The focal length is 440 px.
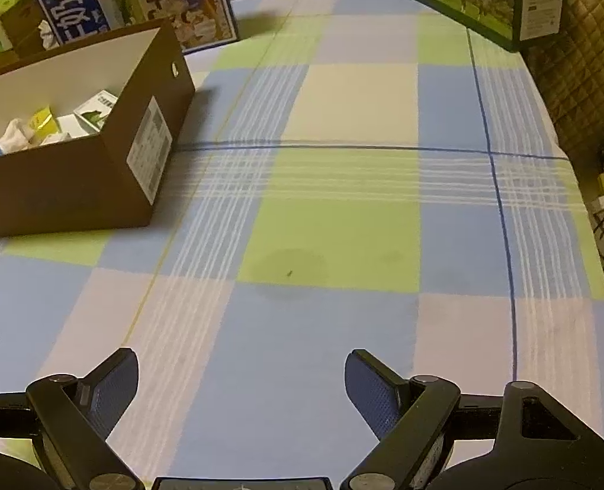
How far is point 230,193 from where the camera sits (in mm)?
438

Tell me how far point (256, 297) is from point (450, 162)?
23.5cm

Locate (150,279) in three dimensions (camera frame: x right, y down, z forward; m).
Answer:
(-0.134, 0.030, 0.379)

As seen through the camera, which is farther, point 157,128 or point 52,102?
point 52,102

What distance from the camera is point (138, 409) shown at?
0.980 feet

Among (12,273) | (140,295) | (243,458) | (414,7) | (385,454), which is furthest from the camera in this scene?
(414,7)

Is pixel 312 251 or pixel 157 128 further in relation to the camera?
pixel 157 128

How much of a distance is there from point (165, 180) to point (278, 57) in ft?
0.889

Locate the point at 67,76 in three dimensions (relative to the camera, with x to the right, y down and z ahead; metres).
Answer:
(-0.330, -0.246, 0.540)

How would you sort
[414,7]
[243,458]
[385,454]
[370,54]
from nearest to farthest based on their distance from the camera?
[385,454] → [243,458] → [370,54] → [414,7]

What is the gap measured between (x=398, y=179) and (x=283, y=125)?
15.6 centimetres

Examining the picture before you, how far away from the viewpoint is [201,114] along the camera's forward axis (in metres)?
0.535

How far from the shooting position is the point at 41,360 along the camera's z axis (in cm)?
33.3

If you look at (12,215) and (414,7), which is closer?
(12,215)

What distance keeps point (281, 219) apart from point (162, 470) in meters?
0.239

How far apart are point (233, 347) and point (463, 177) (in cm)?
26.7

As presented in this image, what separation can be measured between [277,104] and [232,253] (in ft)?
0.748

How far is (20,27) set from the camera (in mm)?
1104

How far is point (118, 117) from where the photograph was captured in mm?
361

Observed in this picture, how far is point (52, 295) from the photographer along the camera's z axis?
0.381 meters

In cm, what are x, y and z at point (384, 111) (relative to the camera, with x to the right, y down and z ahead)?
(9.7, -15.2, 48.8)

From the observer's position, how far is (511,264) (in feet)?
1.113

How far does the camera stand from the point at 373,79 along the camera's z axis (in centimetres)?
53.3
